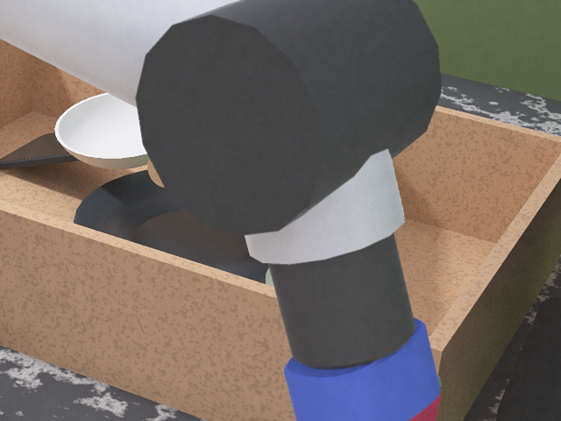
lens-to-surface at (450,256) distance ... 1198 mm
estimated depth of the surface at (113,338) ... 956 mm
the surface at (523,274) distance to camera ... 1052 mm
distance from camera to the surface at (15,368) ... 984 mm
